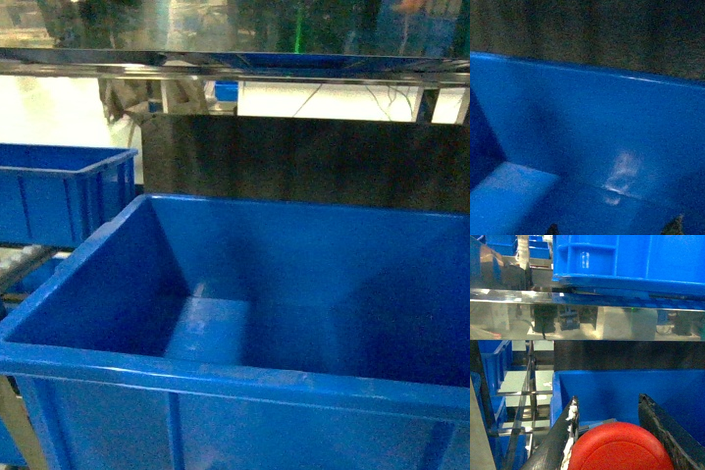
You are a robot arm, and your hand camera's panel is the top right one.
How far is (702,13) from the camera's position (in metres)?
0.330

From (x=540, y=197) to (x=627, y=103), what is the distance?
17.4cm

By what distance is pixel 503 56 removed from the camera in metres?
0.450

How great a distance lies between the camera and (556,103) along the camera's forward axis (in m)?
0.430

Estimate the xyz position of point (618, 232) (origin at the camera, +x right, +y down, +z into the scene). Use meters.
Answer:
(0.036, 0.134, 0.389)

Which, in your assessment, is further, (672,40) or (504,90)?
(504,90)

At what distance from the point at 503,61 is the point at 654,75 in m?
0.191

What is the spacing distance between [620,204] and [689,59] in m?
0.194

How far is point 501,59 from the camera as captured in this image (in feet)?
1.451

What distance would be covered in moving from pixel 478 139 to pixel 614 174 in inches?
8.70

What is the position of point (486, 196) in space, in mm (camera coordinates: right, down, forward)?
(-138, 108, 458)

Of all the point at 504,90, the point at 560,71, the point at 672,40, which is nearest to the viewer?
the point at 672,40

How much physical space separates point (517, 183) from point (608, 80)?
20.2cm

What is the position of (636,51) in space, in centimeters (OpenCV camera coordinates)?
(5.1, -6.9, 37.3)

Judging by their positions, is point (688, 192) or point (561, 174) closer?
point (688, 192)

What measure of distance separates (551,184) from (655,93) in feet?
0.656

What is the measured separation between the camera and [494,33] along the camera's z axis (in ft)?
1.480

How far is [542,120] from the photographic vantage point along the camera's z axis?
0.453 meters

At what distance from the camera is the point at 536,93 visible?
1.434ft

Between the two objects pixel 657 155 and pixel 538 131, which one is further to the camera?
pixel 538 131

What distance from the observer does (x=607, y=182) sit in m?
0.450

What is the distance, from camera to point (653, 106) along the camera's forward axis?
371 mm

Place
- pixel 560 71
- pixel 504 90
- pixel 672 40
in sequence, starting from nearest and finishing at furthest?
pixel 672 40 → pixel 560 71 → pixel 504 90
